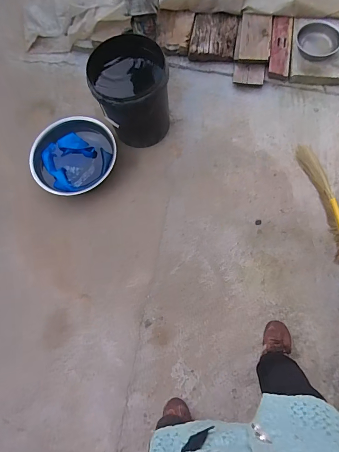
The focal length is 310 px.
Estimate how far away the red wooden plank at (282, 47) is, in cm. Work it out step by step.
Endpoints: (283, 16), (277, 78)
True size ≈ 29.5 cm
Size in pixels = √((283 - 277)² + (78 - 16)²) = 62 px
Depth = focal length · true size / size in pixels = 310 · 29.5 / 62 = 147.5 cm
